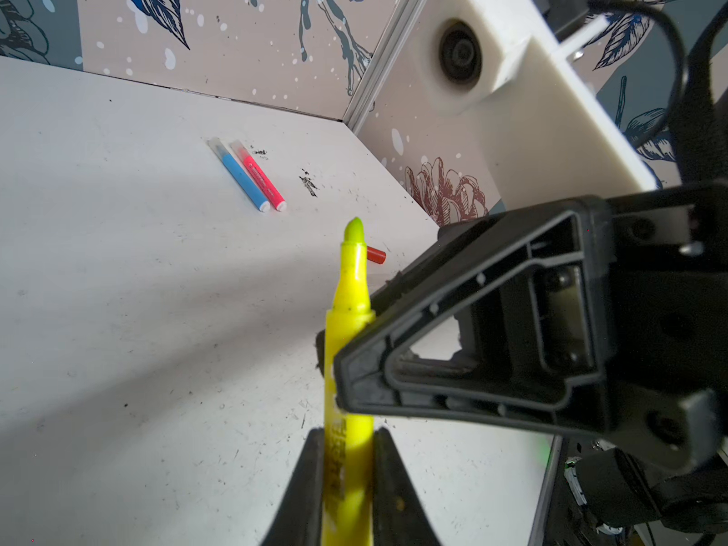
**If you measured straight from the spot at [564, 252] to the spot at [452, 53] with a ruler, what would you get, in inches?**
2.9 in.

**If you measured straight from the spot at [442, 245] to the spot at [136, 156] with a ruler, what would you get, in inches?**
15.1 in.

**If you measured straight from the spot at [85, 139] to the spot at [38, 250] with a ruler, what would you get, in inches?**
6.1 in.

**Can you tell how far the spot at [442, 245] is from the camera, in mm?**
116 mm.

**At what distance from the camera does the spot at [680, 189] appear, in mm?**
86 mm.

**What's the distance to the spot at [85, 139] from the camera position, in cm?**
31.3 cm.

